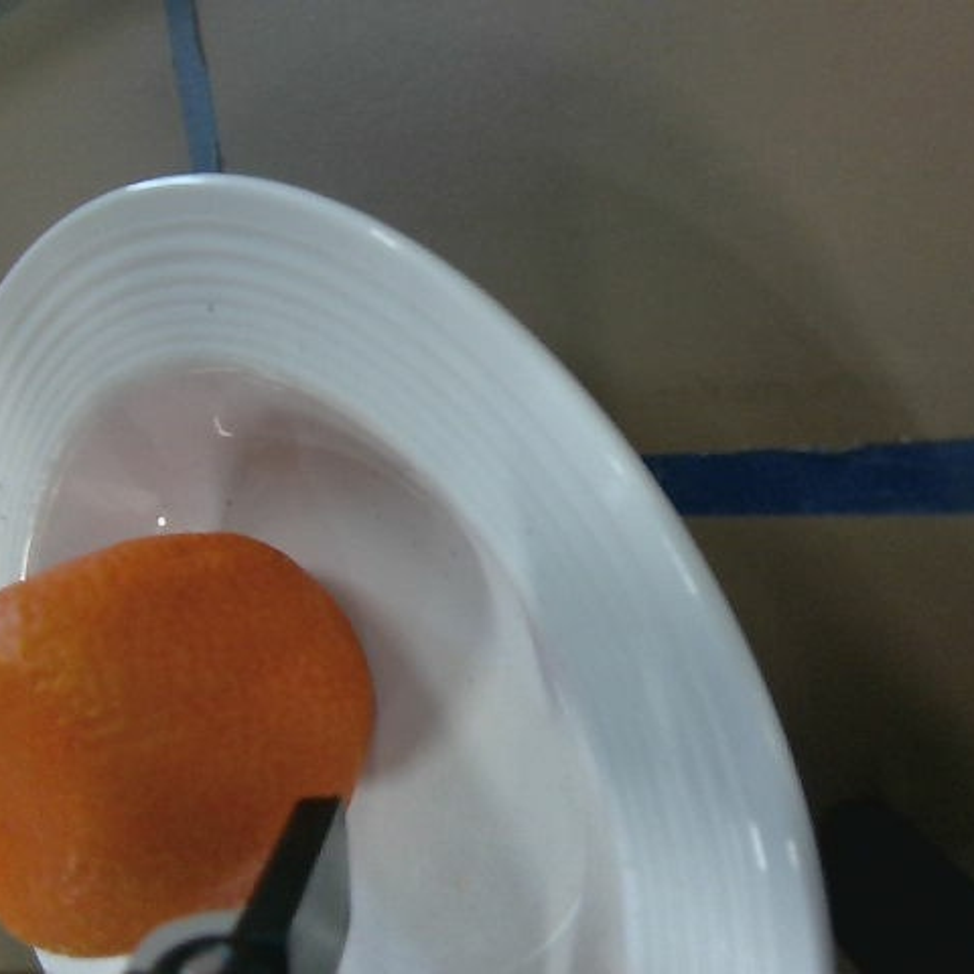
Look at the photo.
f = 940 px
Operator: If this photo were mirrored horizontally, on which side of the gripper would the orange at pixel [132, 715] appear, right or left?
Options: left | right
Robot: right
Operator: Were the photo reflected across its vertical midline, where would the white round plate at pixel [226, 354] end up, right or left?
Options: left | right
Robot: right
